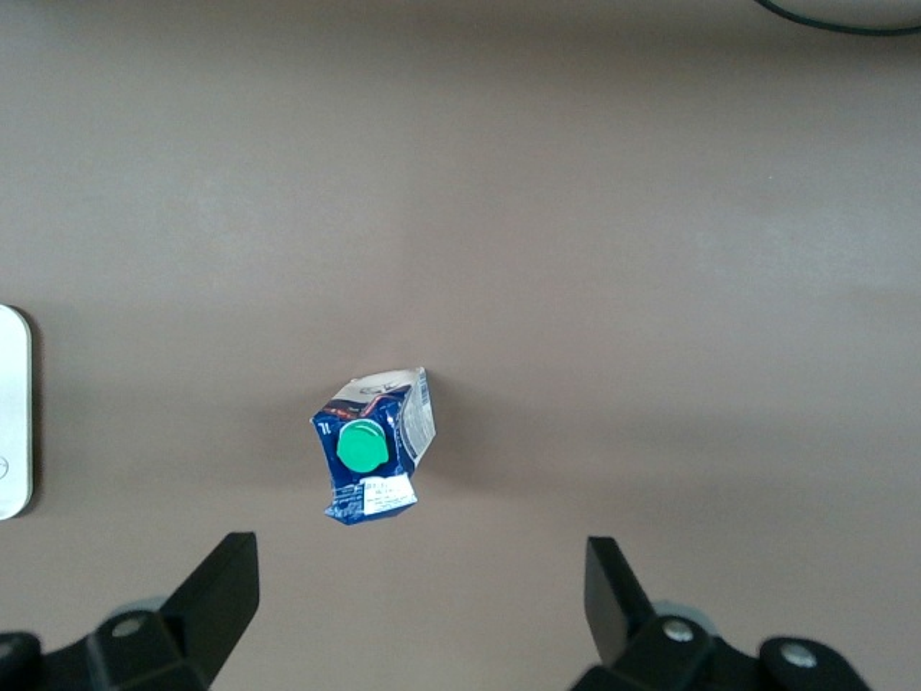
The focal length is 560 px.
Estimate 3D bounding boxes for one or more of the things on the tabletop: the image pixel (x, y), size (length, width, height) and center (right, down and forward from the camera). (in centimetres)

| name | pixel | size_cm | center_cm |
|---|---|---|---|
| blue milk carton | [374, 434] | [7.7, 6.2, 20.6] | [-5.8, 6.6, 45.2] |

